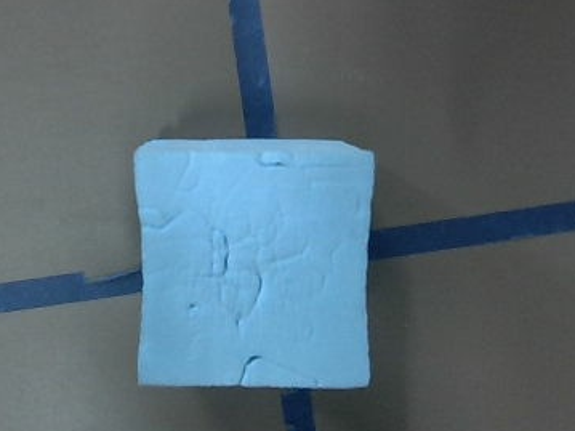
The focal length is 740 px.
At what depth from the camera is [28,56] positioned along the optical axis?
0.23 m

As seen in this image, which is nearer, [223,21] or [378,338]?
[223,21]

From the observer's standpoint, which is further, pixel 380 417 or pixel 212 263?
pixel 380 417

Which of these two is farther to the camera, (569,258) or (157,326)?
(569,258)

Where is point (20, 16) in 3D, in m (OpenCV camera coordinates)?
(-0.084, -0.063, 0.225)

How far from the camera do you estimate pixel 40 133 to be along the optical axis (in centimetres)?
23.2

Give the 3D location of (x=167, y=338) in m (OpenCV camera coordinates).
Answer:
(-0.030, 0.031, 0.183)

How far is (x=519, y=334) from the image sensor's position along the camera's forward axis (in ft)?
0.84

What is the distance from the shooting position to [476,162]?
0.809 ft

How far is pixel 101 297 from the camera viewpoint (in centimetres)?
24.1

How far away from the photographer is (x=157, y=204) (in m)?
0.18

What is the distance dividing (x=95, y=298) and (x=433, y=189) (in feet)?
0.38

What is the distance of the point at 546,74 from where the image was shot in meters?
0.24

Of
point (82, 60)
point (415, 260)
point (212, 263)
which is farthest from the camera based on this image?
point (415, 260)

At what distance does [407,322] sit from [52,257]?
0.12 m

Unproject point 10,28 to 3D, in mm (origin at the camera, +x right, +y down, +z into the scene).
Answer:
(-87, -59, 226)

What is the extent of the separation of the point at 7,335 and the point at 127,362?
0.135 ft

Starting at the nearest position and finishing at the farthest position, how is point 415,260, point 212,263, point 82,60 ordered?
point 212,263 → point 82,60 → point 415,260

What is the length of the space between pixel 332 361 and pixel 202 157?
60 millimetres

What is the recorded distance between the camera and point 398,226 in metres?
0.25

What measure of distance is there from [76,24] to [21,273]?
3.26 inches

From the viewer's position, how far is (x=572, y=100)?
0.25 meters

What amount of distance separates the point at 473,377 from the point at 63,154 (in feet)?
0.51
